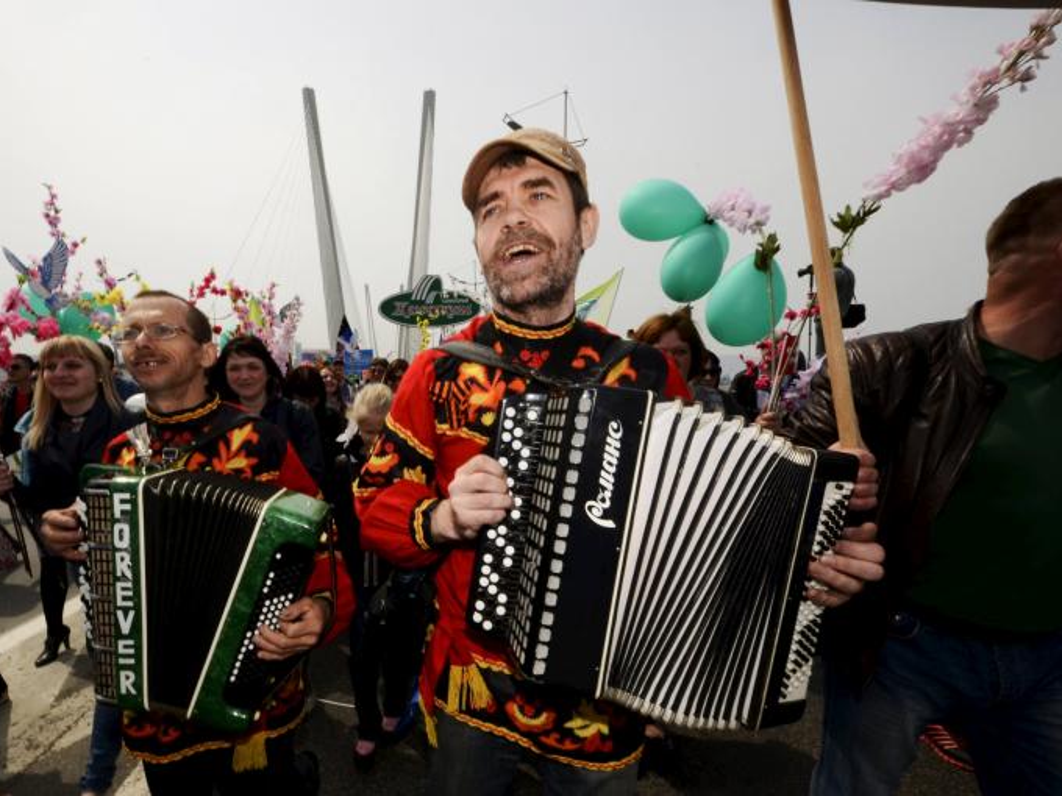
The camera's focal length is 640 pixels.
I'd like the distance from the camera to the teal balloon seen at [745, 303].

Roughly 6.6 ft.

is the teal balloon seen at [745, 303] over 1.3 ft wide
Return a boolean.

False

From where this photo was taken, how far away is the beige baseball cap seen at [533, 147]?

It's 2.8 ft away.

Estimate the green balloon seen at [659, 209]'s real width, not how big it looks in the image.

I'd estimate 0.6 ft.

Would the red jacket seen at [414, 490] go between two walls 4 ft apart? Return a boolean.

True

